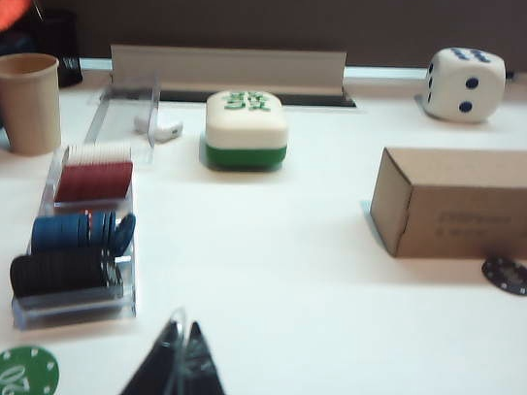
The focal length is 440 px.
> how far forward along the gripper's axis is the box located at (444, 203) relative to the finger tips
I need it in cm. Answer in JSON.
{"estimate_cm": 21.0}
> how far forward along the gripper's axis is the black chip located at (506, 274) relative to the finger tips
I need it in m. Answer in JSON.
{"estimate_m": 0.191}
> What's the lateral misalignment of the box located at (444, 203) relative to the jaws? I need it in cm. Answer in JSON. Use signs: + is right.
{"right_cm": 17.0}
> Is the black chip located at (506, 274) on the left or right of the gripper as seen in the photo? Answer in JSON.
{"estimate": "right"}
